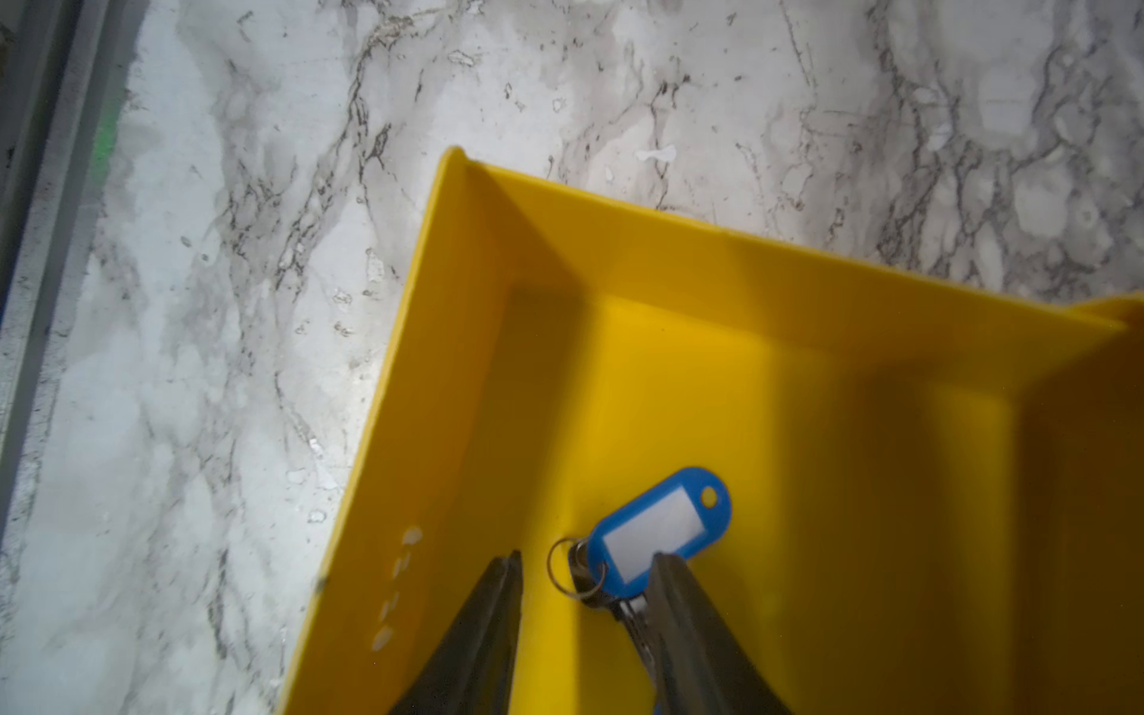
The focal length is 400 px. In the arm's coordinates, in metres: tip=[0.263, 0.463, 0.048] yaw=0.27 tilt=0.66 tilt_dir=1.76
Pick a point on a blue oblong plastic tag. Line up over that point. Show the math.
Blue oblong plastic tag: at (665, 522)
Going straight down, the gripper lands at: (570, 546)
Error right in the image ≈ 0.029 m
Error up in the image ≈ 0.008 m
Image right, in the arm's axes = (cos(yaw), sin(yaw)) = (cos(0.27), sin(0.27)) = (0.964, 0.267)
Image up, in the arm's axes = (-sin(yaw), cos(yaw)) = (-0.267, 0.964)
Move = error right × image right + error up × image up = 0.029 × (0.964, 0.267) + 0.008 × (-0.267, 0.964) = (0.026, 0.015) m
Goal = tip + move = (0.263, 0.463) + (0.026, 0.015) = (0.289, 0.478) m
Distance to move = √(0.026² + 0.015²) = 0.030 m
Lined up already (within 0.02 m)? 0.030 ≥ 0.02, so no
